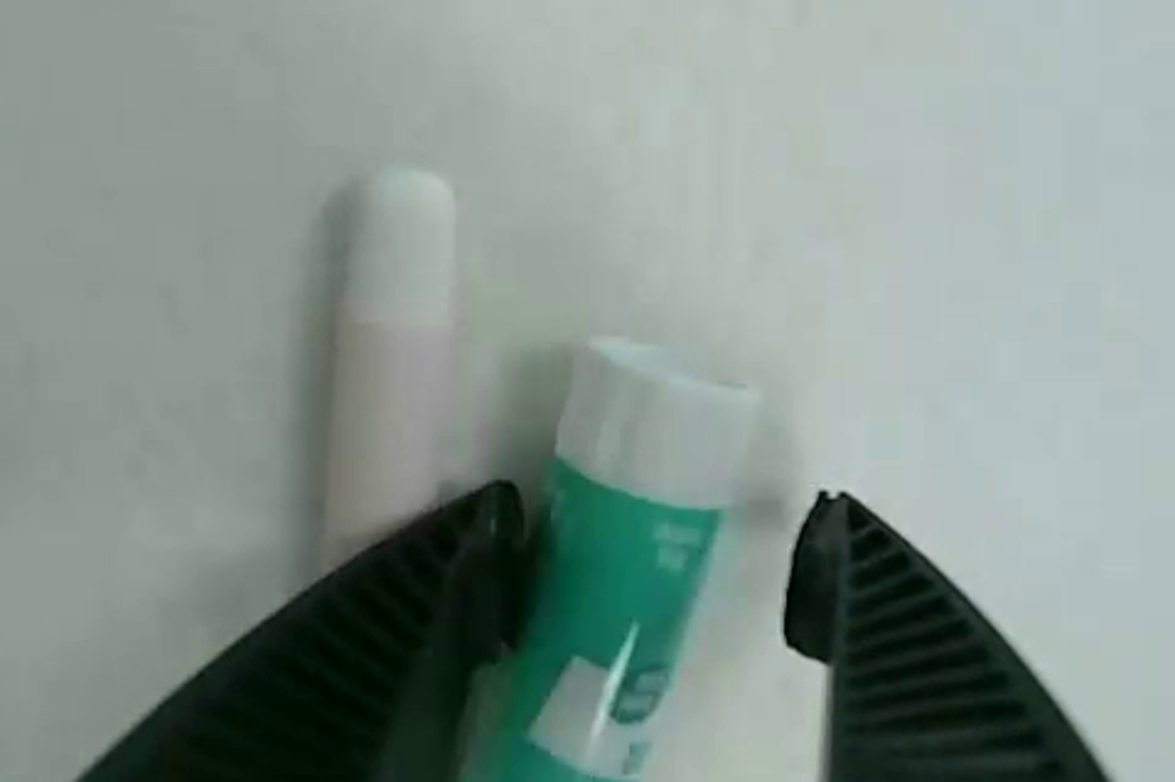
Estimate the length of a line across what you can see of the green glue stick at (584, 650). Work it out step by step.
Actual span ≈ 2.0 cm
Endpoints: (521, 632), (674, 678)
Span in the image = sqrt((674 - 521)^2 + (678 - 632)^2) = 160 px
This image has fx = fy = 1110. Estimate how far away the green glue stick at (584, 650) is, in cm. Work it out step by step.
Distance = focal length * actual span / span in the image = 1110 * 2.0 / 160 = 13.9 cm
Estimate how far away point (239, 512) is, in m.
0.143
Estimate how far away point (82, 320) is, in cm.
13.5
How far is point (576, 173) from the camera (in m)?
0.137
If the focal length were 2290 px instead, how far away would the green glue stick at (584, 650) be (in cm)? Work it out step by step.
Distance = focal length * actual span / span in the image = 2290 * 2.0 / 160 = 28.6 cm
